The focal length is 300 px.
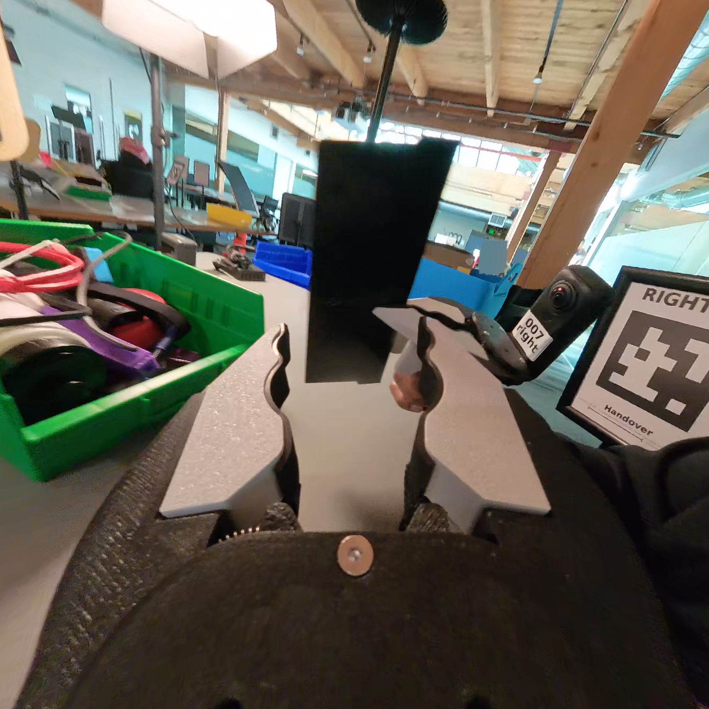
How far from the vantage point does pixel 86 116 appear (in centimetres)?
479.3

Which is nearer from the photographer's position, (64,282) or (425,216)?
(425,216)

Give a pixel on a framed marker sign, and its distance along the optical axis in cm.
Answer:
(652, 364), 49.8 cm

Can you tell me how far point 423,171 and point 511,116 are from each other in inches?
248.62

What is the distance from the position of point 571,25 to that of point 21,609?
5168 mm

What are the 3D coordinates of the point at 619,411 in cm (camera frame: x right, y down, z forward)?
(48.3, 10.3, 54.3)

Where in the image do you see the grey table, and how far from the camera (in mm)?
(57, 537), 169 mm

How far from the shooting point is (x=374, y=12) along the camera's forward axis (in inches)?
50.27

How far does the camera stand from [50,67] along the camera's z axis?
172.60 inches

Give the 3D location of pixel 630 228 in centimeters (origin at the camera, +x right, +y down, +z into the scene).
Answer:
(373.3, -170.8, 401.7)

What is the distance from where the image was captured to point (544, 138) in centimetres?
460.6

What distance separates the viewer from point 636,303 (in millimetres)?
523

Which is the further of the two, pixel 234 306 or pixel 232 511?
pixel 234 306

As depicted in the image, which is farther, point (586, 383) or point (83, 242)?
point (586, 383)

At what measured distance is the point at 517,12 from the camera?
10.116 ft

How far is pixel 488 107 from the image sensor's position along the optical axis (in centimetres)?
449.0

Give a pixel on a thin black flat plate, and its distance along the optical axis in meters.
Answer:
(376, 249), 0.188 meters

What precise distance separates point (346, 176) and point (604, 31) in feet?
16.36

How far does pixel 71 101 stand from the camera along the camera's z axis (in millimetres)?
4637

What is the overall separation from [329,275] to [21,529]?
0.753 ft
